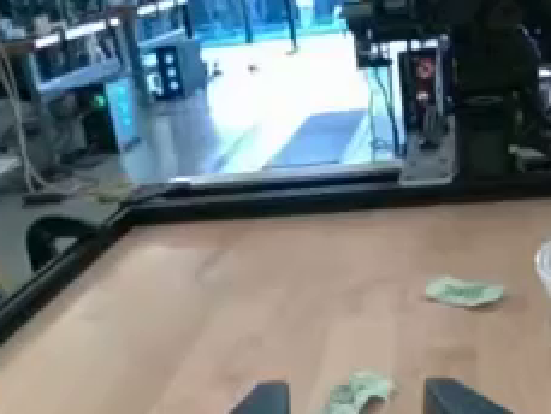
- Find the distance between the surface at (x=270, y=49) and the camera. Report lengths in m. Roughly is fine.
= 5.0
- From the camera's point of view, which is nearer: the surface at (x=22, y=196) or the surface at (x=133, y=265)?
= surface at (x=133, y=265)
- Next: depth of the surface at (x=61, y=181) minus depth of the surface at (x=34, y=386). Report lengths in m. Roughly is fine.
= 3.7
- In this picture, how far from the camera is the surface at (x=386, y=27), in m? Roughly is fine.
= 0.6
